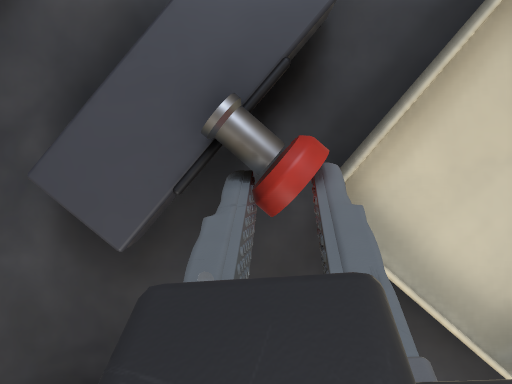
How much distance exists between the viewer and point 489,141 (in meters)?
0.189

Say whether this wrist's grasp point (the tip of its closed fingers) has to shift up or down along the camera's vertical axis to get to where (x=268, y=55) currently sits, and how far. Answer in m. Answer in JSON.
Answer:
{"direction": "up", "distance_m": 0.052}

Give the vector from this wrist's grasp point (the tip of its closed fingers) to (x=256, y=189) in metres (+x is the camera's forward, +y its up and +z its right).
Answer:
(-0.022, -0.002, -0.012)

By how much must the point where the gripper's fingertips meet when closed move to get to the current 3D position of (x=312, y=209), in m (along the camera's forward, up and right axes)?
(0.025, -0.012, 0.016)

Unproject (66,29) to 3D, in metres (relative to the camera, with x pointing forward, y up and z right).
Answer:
(0.184, 0.075, -0.088)

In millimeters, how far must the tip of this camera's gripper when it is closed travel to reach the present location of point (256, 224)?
33

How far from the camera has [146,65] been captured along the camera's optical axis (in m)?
0.159

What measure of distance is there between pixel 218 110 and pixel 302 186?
4.0 cm

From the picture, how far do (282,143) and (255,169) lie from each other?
0.014 meters

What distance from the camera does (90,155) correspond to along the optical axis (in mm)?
161

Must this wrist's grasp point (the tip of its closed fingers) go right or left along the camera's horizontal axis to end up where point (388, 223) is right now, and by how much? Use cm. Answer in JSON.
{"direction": "right", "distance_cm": 5.2}

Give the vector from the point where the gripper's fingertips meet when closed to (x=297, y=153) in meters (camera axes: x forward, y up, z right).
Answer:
(-0.030, 0.010, 0.003)

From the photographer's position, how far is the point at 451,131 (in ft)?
0.617

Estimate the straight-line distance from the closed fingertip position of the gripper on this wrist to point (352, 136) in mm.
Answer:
48

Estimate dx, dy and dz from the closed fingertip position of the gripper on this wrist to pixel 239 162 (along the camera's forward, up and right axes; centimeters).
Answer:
(2.2, 1.1, -2.0)

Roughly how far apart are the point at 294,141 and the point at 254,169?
0.060 ft

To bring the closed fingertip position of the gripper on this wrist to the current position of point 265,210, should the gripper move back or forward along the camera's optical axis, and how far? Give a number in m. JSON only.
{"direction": "back", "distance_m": 0.019}

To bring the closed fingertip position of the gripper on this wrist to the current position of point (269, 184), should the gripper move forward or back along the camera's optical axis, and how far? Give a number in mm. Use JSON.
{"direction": "back", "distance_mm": 29}

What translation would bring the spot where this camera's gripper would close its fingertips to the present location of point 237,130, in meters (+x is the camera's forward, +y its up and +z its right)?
(-0.025, 0.019, -0.019)

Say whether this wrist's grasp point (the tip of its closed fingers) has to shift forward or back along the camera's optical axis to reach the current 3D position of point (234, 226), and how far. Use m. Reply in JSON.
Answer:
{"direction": "back", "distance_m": 0.042}
